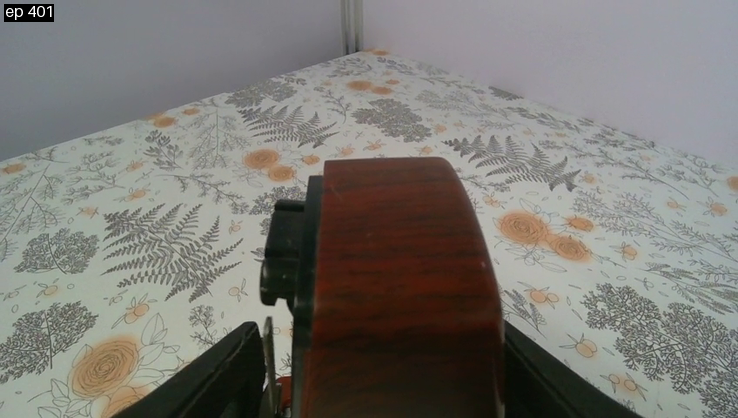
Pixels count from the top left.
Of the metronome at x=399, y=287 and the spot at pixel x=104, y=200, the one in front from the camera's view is the metronome at x=399, y=287.
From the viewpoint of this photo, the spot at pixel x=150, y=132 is 47.8 cm away.
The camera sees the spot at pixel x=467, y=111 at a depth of 52.3 cm.
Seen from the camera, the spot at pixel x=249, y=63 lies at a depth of 63.6 cm.
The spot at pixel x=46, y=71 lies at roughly 46.2 cm from the camera.
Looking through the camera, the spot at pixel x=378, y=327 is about 6.7 cm away.
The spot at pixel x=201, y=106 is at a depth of 53.3 cm.
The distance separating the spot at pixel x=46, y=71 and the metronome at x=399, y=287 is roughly 59.8 cm.
